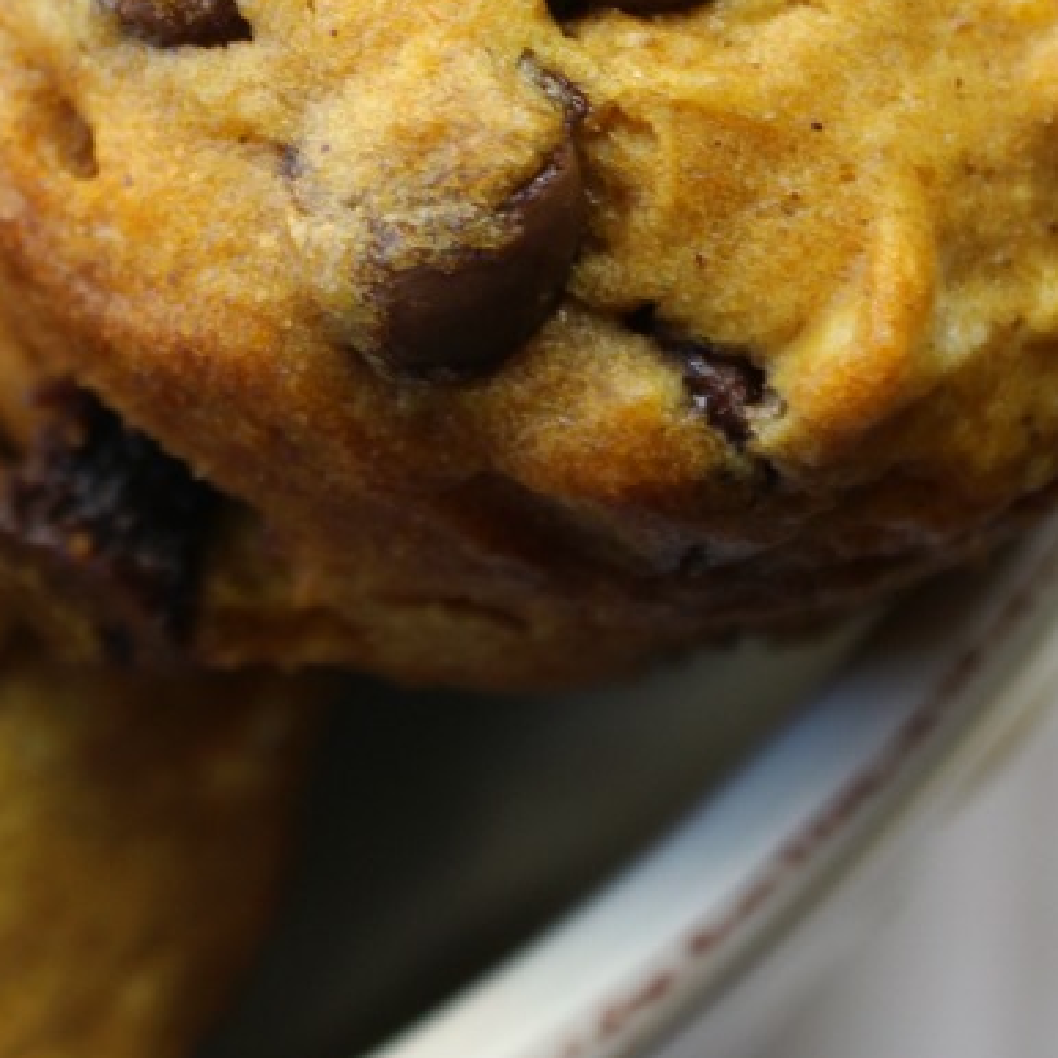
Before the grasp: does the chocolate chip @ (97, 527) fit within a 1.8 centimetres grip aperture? yep
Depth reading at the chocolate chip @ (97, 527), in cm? 15.3 centimetres
